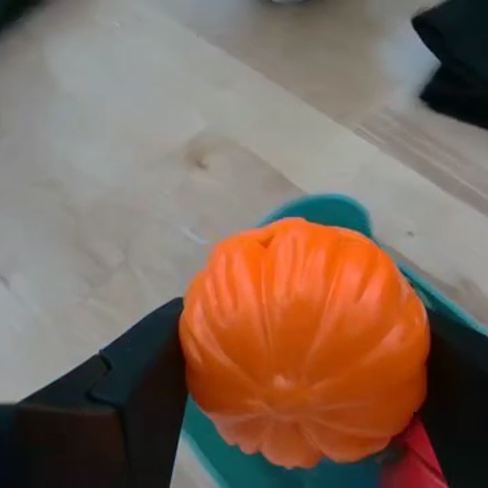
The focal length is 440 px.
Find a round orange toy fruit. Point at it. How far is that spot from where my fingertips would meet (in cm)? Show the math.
Where the fingertips would meet: at (305, 325), depth ≈ 11.0 cm
Round orange toy fruit: at (305, 334), depth ≈ 7.2 cm
Ahead = object depth - fingertip depth = 7.2 - 11.0 = -3.8 cm
Right of the fingertips ≈ -0.3 cm
Down from the fingertips ≈ -0.5 cm
Straight-line distance = √(ahead² + right² + down²) = √((-3.8)² + (-0.3)² + (-0.5)²) = 3.8 cm
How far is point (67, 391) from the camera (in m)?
0.063
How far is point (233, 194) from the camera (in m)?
0.249
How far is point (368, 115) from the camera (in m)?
0.257
